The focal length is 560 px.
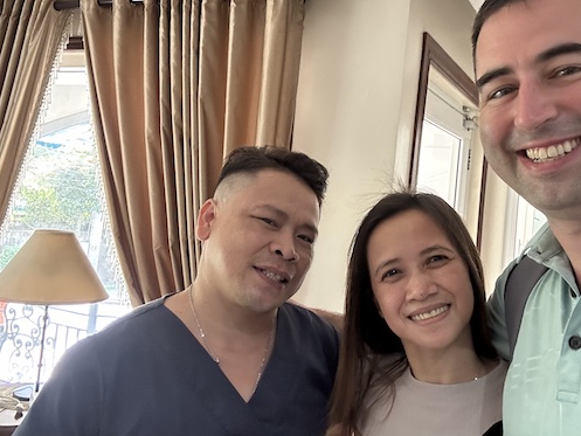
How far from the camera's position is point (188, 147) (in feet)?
7.56

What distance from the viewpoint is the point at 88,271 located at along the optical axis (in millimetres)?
2283

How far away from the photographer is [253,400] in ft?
3.97

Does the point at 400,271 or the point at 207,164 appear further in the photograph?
the point at 207,164

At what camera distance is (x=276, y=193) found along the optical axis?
1303mm

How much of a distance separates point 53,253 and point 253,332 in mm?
1247

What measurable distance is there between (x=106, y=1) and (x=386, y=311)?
2.12 meters

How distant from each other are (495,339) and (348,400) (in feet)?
1.09

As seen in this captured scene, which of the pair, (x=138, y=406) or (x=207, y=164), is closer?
(x=138, y=406)

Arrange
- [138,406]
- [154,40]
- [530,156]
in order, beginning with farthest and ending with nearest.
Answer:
[154,40] → [138,406] → [530,156]

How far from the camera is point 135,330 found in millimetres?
1247

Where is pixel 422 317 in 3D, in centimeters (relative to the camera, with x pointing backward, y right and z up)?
(-111, 26, -20)

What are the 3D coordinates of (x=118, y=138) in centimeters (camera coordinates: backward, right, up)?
(-253, -77, 36)

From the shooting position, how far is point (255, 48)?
2266mm

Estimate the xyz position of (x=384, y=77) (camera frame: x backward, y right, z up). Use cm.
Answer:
(-206, 35, 53)

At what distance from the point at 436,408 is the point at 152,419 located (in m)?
0.56

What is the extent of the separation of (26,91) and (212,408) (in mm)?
2237

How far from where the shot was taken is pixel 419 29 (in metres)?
2.13

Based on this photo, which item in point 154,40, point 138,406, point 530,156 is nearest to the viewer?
point 530,156

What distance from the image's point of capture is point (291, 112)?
220 centimetres

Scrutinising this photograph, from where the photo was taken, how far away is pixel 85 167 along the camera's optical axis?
3028mm

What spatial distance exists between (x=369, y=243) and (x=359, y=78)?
1.07 meters

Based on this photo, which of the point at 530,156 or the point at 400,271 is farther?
the point at 400,271
